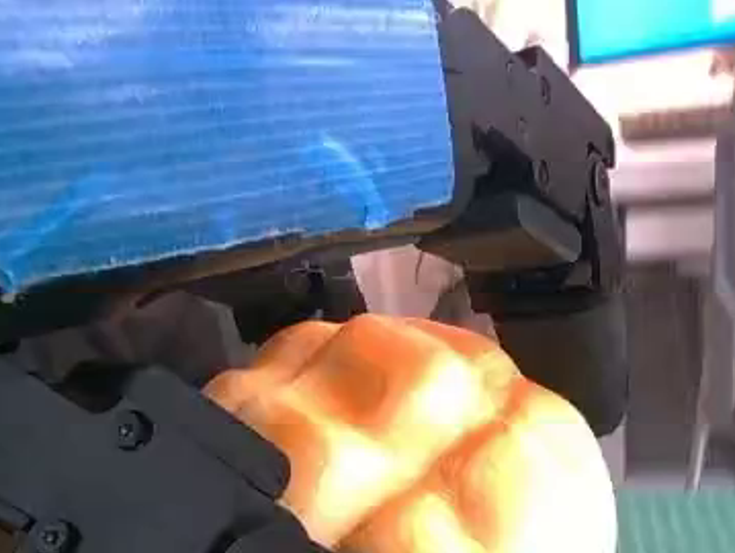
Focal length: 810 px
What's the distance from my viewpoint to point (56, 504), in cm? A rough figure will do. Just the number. 8
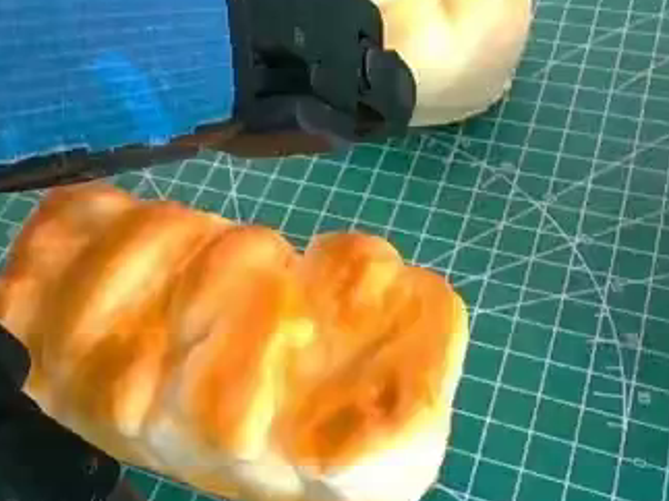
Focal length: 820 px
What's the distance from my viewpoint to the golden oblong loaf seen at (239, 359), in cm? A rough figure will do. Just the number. 16
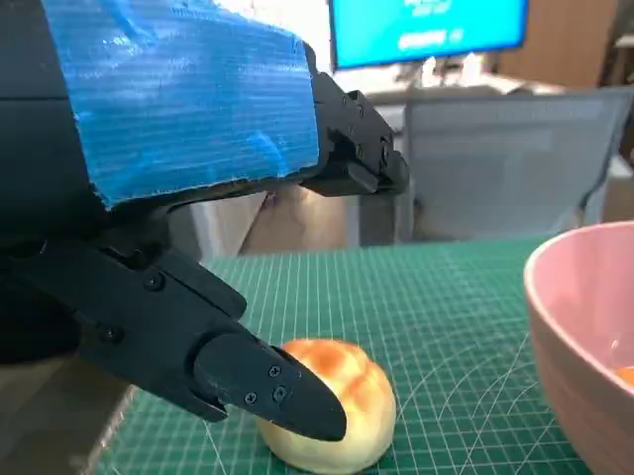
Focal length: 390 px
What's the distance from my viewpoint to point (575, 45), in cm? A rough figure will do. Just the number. 311
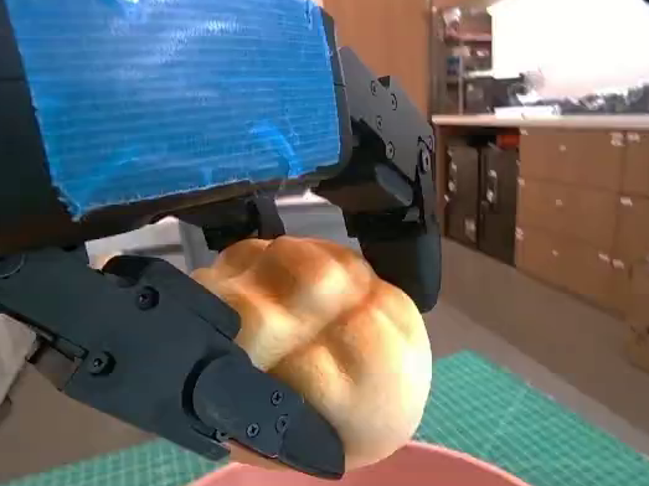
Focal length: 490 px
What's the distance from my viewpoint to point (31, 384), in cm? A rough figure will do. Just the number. 187
